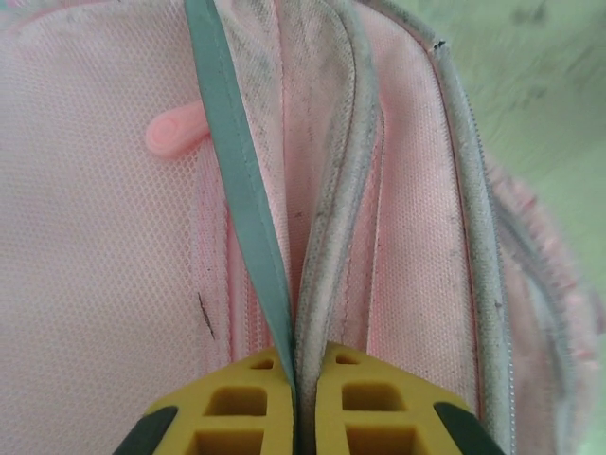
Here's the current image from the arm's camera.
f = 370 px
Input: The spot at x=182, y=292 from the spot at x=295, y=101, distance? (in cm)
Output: About 7 cm
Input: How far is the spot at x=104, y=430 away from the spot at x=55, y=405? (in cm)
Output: About 2 cm
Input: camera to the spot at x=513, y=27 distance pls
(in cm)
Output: About 29 cm
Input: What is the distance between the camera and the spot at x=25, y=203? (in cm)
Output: About 13 cm
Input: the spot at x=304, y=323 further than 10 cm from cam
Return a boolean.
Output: False
